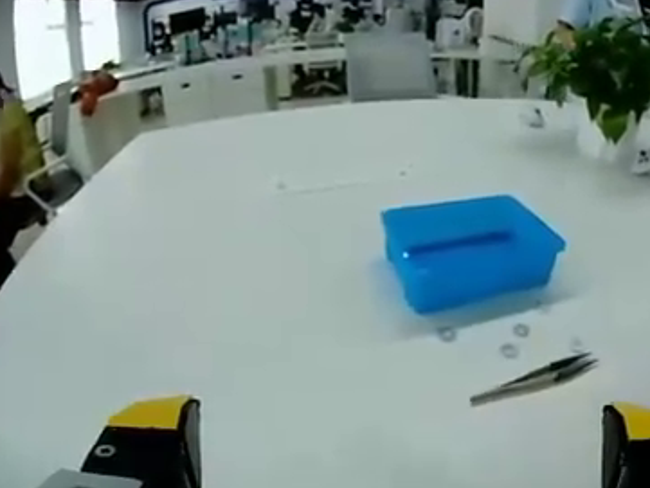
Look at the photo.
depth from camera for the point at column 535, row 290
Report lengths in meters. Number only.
0.348

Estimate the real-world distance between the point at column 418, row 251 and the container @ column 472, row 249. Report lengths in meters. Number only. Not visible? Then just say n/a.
0.064

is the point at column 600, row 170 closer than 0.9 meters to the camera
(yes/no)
Yes

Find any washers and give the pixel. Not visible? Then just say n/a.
column 508, row 350

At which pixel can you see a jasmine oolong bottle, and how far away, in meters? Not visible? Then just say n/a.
n/a

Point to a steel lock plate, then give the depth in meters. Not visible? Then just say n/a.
n/a

